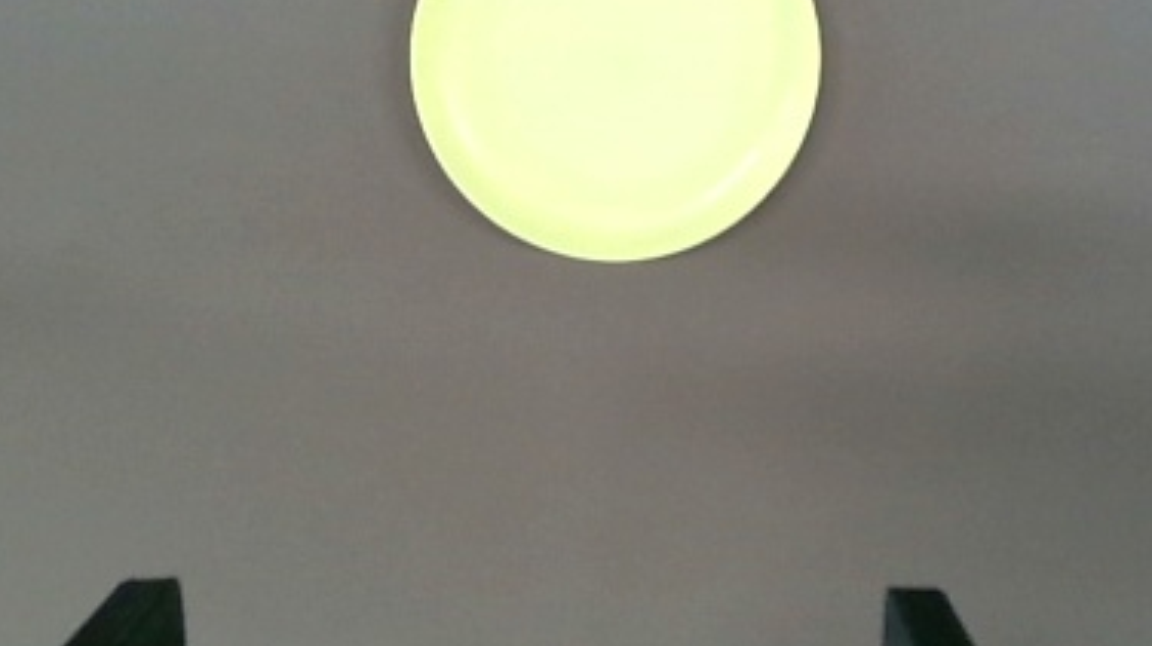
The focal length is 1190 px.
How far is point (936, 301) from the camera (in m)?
0.58
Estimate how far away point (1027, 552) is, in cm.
60.7
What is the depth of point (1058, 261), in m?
0.58
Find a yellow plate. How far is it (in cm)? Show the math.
Pixel: (614, 53)
Endpoints: (412, 56), (819, 56)
Size in pixels = 819 - 412 = 407 px
Actual size ≈ 18.6 cm
Depth = focal length · actual size / size in pixels = 1190 · 18.6 / 407 = 54.4 cm
